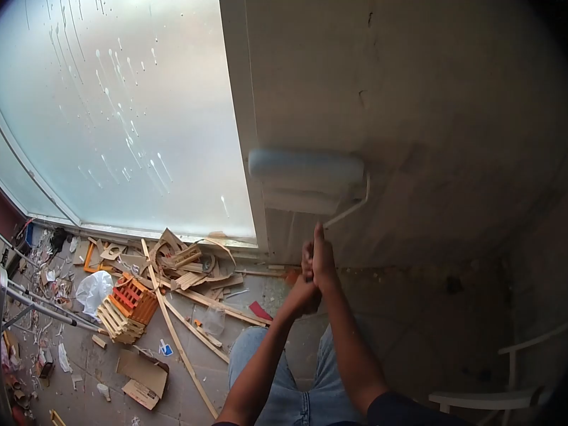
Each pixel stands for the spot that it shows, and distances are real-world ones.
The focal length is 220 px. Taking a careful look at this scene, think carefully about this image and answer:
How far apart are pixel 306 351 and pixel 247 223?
586mm

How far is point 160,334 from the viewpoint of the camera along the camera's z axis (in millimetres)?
743

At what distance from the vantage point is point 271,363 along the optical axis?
0.358 metres

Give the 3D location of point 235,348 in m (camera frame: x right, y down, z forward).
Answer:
(-0.133, 0.388, 0.522)

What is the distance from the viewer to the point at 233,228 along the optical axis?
2.864ft

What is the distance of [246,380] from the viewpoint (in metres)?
0.324

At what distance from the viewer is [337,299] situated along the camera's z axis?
0.382m

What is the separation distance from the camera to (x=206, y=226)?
0.889m

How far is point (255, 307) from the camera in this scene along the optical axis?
851 mm

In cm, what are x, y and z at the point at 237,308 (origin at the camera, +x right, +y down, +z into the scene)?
(-18.7, 39.6, 82.9)

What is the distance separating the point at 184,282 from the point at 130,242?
413mm

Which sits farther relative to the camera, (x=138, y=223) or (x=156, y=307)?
(x=138, y=223)

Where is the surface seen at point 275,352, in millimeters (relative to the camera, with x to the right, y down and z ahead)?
(-12, 276, 367)

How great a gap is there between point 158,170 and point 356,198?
60.2 cm

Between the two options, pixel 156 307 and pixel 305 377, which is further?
pixel 156 307

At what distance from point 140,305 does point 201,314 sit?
0.895 feet

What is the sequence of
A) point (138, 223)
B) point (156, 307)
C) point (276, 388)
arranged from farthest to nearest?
point (138, 223) > point (156, 307) > point (276, 388)

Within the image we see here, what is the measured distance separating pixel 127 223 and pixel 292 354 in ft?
3.282

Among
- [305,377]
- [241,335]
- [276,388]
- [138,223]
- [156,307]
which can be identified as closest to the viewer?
[276,388]

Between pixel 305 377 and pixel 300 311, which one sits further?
pixel 305 377

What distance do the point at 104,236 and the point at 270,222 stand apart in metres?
1.058

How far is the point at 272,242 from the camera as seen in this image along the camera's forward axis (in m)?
0.797

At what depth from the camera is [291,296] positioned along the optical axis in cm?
42.3
